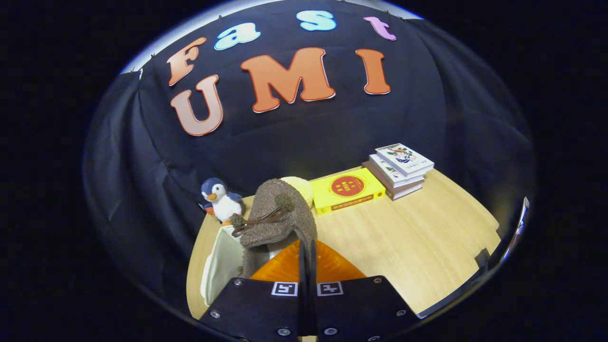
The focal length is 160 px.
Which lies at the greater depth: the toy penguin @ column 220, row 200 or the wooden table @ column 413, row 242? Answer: the toy penguin
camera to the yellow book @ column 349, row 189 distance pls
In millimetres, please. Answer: Estimated at 559 millimetres.
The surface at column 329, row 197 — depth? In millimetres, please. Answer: 544 millimetres.
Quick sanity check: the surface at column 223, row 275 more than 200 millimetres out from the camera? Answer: yes
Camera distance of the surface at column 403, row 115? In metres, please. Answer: 0.681 metres.
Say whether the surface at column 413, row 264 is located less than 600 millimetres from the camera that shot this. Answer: yes
